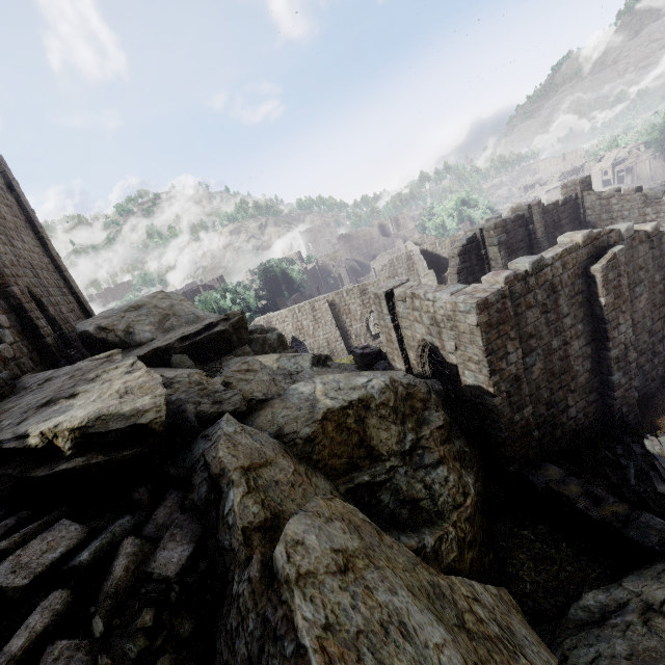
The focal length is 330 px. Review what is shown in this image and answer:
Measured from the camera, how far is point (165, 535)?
4.49m

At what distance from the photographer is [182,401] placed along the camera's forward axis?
8.31 m

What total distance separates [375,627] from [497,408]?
833cm

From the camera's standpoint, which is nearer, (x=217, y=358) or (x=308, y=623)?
(x=308, y=623)

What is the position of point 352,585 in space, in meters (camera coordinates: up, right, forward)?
(-2.45, 0.20, 3.22)

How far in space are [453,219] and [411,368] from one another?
63235mm

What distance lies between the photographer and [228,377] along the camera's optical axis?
9031mm

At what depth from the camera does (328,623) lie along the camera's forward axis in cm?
269

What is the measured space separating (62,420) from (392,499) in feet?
20.3

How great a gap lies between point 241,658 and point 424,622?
182 cm

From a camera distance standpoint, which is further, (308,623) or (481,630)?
(481,630)

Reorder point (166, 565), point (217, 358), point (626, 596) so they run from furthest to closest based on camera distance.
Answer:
1. point (217, 358)
2. point (626, 596)
3. point (166, 565)

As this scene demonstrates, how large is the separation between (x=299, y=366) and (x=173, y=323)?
26.5ft

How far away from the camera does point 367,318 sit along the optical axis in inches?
1253

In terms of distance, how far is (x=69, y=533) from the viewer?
14.2ft

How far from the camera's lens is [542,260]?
9.97 meters

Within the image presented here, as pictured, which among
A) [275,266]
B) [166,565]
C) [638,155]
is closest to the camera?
[166,565]

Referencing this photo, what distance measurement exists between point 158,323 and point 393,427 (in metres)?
12.5

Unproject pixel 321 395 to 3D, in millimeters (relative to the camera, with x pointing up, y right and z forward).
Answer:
(-1477, -256, 7812)

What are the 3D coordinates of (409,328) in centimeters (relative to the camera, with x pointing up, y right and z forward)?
(14, 304, 1305)

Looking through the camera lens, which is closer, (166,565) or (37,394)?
(166,565)

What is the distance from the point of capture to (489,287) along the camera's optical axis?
9.50m

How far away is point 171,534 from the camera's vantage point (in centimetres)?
452
